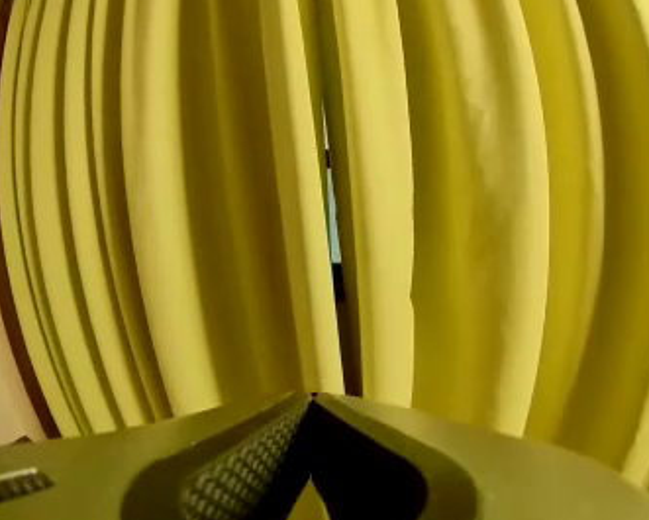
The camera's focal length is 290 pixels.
The z-distance from the camera to the spot at column 455, row 222 is 17.1 inches.
Measured from the camera, the spot at column 542, row 336 is 16.8 inches away.
The straight-line distance between the spot at column 104, row 356 and the spot at column 542, row 336 is 39.0 inches.
The distance between the lens and the spot at column 395, row 320 is 16.7 inches.
The depth of the spot at column 110, row 101 is 21.1 inches.
Of the spot at column 104, row 356 and the spot at column 549, row 114, the more remote from the camera is the spot at column 104, row 356.
Relative to the camera, the spot at column 69, row 314 sits at a depth of 28.4 inches.
